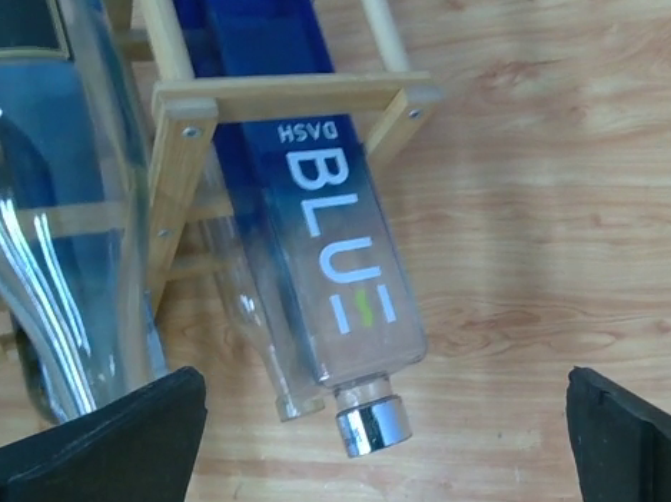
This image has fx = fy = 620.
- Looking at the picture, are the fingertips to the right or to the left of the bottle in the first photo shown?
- right
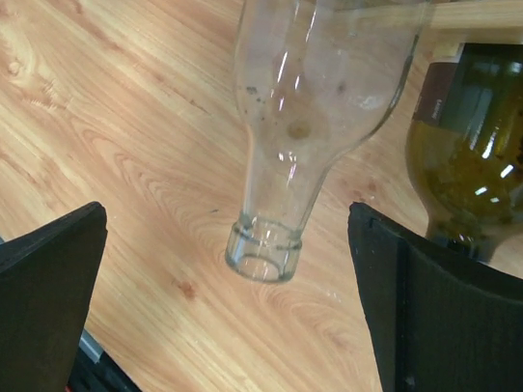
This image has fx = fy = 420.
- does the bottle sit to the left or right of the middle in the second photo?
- right
